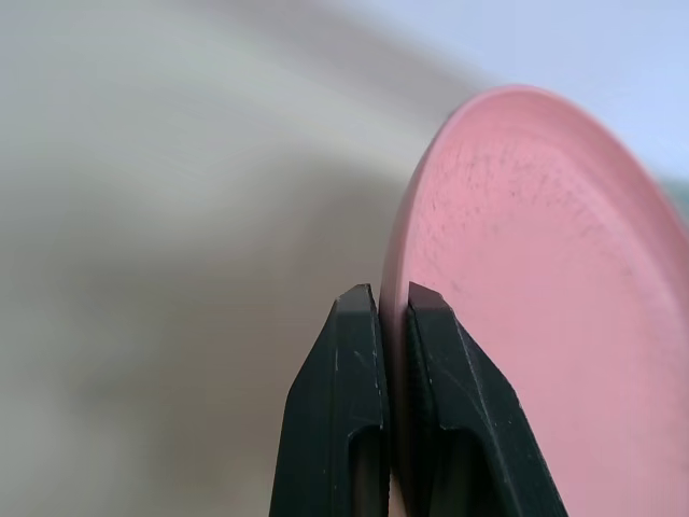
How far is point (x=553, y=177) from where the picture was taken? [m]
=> Point (x=553, y=177) sits about 0.179 m away.
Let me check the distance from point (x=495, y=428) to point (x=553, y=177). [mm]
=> Looks like 147 mm.
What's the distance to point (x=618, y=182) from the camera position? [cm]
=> I'd estimate 19.9 cm.
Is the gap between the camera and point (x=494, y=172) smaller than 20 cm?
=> Yes
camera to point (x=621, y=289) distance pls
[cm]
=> It's 19.1 cm away.
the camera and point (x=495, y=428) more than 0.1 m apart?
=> No
